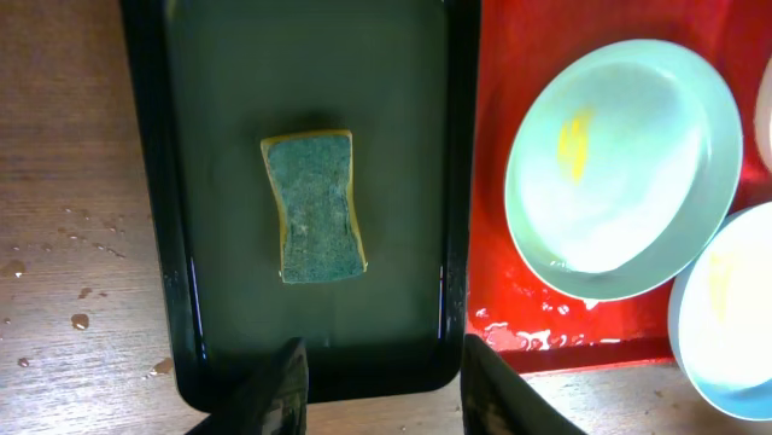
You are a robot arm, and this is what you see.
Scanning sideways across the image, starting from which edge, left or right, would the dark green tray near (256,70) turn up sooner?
left
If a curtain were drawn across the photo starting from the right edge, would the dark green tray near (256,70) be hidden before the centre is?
no
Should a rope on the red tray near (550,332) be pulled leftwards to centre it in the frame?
yes
